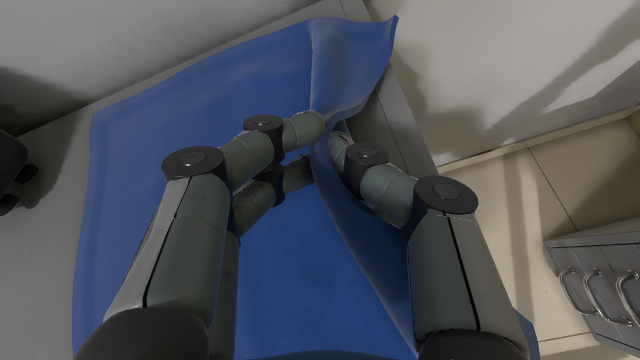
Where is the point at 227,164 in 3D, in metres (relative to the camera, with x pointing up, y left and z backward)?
(0.005, 0.029, -0.080)

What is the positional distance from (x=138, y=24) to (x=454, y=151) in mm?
782

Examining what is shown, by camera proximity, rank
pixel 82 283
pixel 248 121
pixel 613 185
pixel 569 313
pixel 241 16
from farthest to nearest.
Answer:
pixel 613 185, pixel 569 313, pixel 241 16, pixel 82 283, pixel 248 121

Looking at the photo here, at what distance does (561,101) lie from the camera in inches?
23.93

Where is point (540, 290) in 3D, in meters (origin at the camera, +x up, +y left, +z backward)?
(-0.334, -0.667, -0.765)

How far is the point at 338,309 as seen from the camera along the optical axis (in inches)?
6.03

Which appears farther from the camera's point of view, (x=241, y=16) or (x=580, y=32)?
(x=580, y=32)

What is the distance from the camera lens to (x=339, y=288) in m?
0.156

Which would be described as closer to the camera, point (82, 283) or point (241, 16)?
point (82, 283)

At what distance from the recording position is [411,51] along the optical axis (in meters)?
0.336

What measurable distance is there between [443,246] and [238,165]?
0.065 m

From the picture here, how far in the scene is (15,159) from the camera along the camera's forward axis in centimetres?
24.1

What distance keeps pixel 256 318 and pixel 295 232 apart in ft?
0.195

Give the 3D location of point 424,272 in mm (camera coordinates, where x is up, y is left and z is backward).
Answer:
(-23, -26, -63)

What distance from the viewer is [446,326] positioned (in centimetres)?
5.1

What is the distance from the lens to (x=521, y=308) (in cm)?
76.4

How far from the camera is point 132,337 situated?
0.037m

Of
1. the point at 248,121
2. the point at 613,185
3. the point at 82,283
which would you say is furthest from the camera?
the point at 613,185

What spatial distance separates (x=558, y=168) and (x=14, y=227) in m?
1.252

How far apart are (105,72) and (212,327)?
315 mm

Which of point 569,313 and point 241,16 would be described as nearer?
point 241,16

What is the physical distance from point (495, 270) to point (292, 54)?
216 millimetres

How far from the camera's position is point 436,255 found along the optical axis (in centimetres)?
6.4
